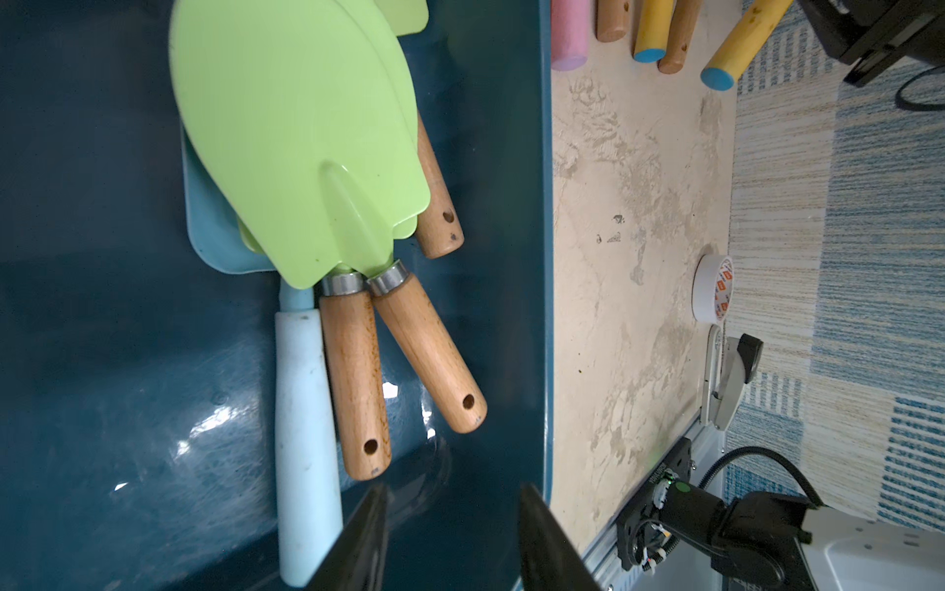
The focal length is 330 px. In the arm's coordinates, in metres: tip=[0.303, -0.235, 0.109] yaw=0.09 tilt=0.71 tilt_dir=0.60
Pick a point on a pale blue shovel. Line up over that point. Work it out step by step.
Pale blue shovel: at (304, 409)
Going straight down, the gripper lands at: (367, 388)
Gap right in the picture ≈ -0.025 m
Gap up in the picture ≈ -0.003 m
Picture right, in the arm's axes = (cos(yaw), sin(yaw)) = (cos(0.09), sin(0.09)) = (0.996, 0.090)
Picture up, in the arm's axes = (-sin(yaw), cos(yaw)) = (-0.090, 0.996)
Move = gap right × picture right + gap up × picture up = -0.025 × (0.996, 0.090) + (-0.003) × (-0.090, 0.996) = (-0.025, -0.005) m
New position = tip + move = (0.303, -0.235) + (-0.025, -0.005) = (0.278, -0.240) m
Distance to move = √((-0.025)² + (-0.005)²) = 0.025 m
Already lined up (within 0.02 m)? 0.025 ≥ 0.02, so no
